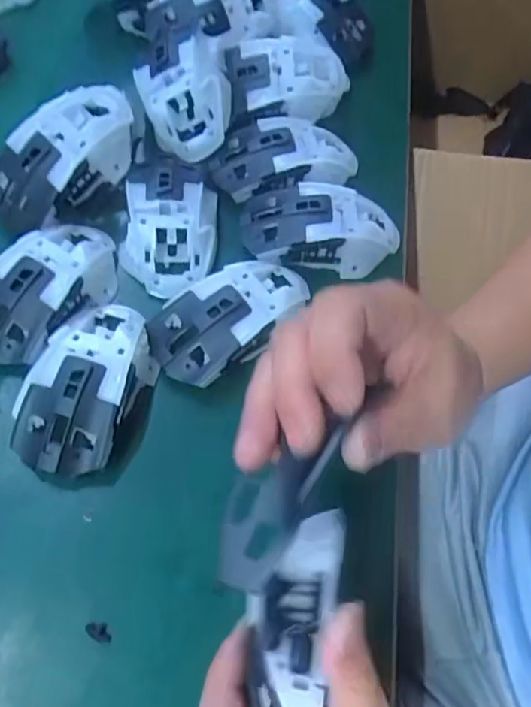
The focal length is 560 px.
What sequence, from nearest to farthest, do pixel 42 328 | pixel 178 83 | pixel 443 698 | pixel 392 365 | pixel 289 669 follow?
pixel 289 669 → pixel 392 365 → pixel 42 328 → pixel 443 698 → pixel 178 83

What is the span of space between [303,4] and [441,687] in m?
0.57

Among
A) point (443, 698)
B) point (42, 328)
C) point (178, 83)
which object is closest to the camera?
point (42, 328)

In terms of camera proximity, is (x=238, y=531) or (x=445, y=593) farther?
(x=445, y=593)

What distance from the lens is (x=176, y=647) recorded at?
286 millimetres

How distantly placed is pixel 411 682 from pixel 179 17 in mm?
547

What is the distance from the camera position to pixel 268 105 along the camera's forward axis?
17.21 inches

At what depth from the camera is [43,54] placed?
60.8 cm

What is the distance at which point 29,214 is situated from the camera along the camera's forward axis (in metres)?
0.38

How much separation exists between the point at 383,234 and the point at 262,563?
0.26 metres

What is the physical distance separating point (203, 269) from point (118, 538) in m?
0.18

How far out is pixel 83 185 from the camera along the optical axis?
1.293 ft

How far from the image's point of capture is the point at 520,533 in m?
0.37

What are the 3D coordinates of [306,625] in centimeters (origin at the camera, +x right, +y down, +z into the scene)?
(1.7, 11.3, 22.9)

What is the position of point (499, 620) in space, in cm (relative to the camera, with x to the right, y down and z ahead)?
(14.8, 17.0, 35.4)

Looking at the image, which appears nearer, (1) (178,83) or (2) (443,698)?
(2) (443,698)

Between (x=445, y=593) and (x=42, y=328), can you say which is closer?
(x=42, y=328)

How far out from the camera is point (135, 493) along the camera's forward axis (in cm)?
32.1

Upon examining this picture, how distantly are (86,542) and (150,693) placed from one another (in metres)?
0.08

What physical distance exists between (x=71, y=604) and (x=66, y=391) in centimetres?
11.4

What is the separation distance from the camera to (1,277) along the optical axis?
0.35 m

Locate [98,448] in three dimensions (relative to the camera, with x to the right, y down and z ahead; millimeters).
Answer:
(-95, 54, 313)

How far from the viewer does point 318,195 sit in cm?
39.6
